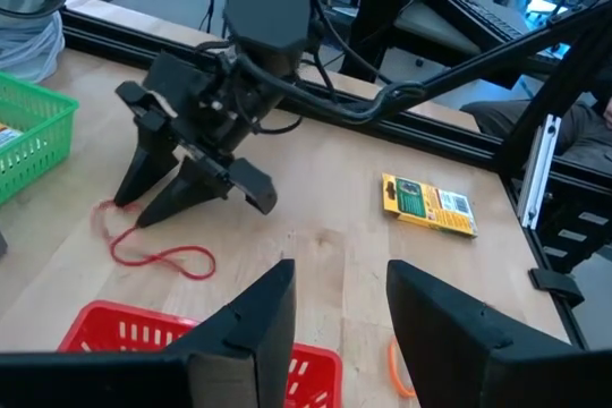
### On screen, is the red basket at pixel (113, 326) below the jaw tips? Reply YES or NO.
YES

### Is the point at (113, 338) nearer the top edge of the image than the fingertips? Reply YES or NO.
NO

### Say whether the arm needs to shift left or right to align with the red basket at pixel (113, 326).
left

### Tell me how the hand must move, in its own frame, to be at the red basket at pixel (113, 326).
left by 12.4 centimetres, then down by 8.2 centimetres, then forward by 7.9 centimetres

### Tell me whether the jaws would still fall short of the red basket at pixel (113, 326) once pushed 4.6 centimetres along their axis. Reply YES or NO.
YES

